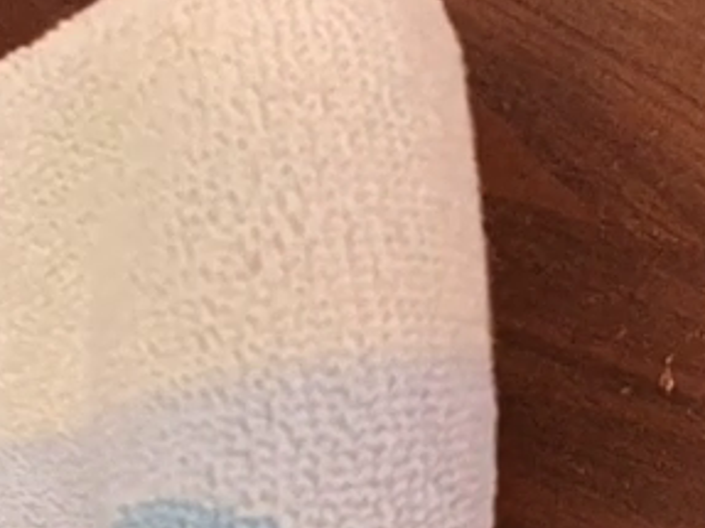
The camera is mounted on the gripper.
Along the viewing direction, how far away is point x=408, y=101 in mm? Answer in JSON.
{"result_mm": 70}
How far does point x=539, y=60 sit from point x=408, y=101 in mm? Answer in JSON.
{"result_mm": 85}
What distance separates point x=320, y=33 from the camera in mm? Answer in JSON.
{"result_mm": 69}
Point x=659, y=3 is how far from the camera in mm? Answer in JSON.
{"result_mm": 150}
I'd like the distance from the camera to point x=406, y=438. Measure in mm. Answer in JSON.
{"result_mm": 64}
What's the distance from my viewpoint to point x=539, y=60 in mm? Answer in JSON.
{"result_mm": 147}
Compute the norm of the vector from point x=3, y=8 to point x=320, y=33. Measure in mm. Answer in JSON.
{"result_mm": 101}
